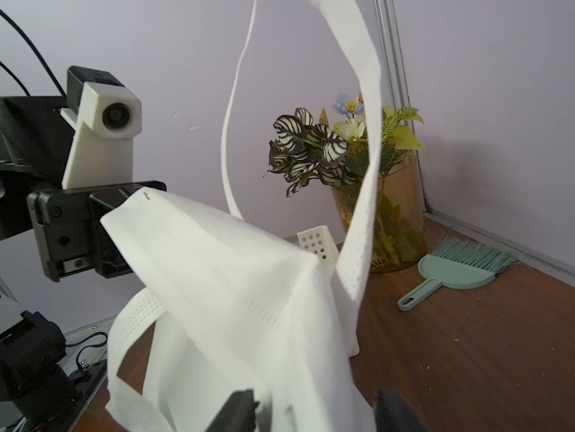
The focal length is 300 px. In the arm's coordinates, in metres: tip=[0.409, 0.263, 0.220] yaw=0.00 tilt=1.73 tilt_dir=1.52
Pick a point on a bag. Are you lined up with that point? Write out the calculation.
Bag: at (251, 312)
Going straight down, the gripper lands at: (302, 408)
Offset right in the image ≈ -0.015 m
Offset up in the image ≈ 0.029 m
Image right, in the arm's axes = (cos(yaw), sin(yaw)) = (cos(0.00), sin(0.00)) = (1.000, 0.000)
Image up, in the arm's axes = (-sin(yaw), cos(yaw)) = (0.000, 1.000)
Move = offset right · image right + offset up · image up = -0.015 · (1.000, 0.000) + 0.029 · (0.000, 1.000) = (-0.015, 0.029) m
New position = tip + move = (0.409, 0.263) + (-0.015, 0.029) = (0.394, 0.292) m
Length of the move = √((-0.015)² + 0.029²) = 0.033 m
Lined up (within 0.02 m)? 0.033 ≥ 0.02, so no
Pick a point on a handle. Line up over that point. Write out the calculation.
Handle: at (427, 288)
Going straight down, the gripper lands at: (302, 408)
Offset right in the image ≈ 0.146 m
Offset up in the image ≈ 0.351 m
Image right, in the arm's axes = (cos(yaw), sin(yaw)) = (cos(0.00), sin(0.00)) = (1.000, 0.000)
Image up, in the arm's axes = (-sin(yaw), cos(yaw)) = (0.000, 1.000)
Move = offset right · image right + offset up · image up = 0.146 · (1.000, 0.000) + 0.351 · (0.000, 1.000) = (0.146, 0.351) m
New position = tip + move = (0.409, 0.263) + (0.146, 0.351) = (0.555, 0.614) m
Length of the move = √(0.146² + 0.351²) = 0.380 m
Lined up before moving (within 0.02 m)? 0.380 ≥ 0.02, so no
